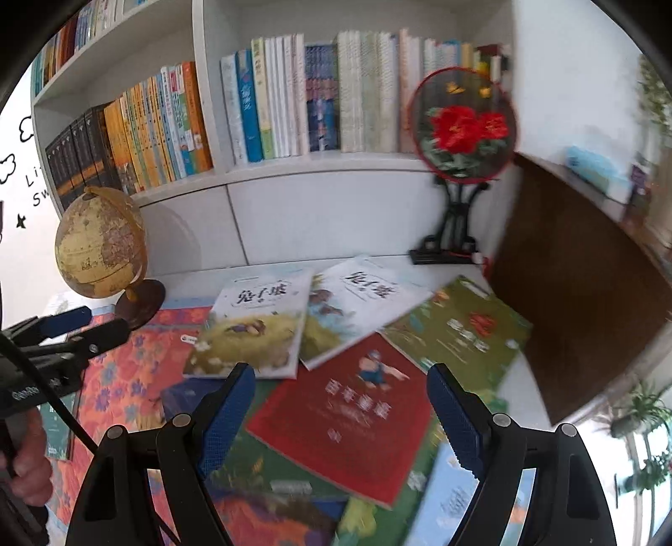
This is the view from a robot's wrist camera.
quick q: the point at (408, 350) under 15 centimeters from the cam? (Y/N)
N

What's the distance from my viewpoint to the point at (422, 226)? Report lengths in cm.
44.0 centimeters

Determine the distance from the point at (351, 450) to the point at (531, 188). Report lengths in cm.
46.5 centimeters

Compare the point at (531, 188) with the point at (215, 477): which one is closer to the camera?
the point at (215, 477)

As seen in the photo, which lies farther from the camera: the point at (374, 451) or the point at (171, 244)?
the point at (171, 244)

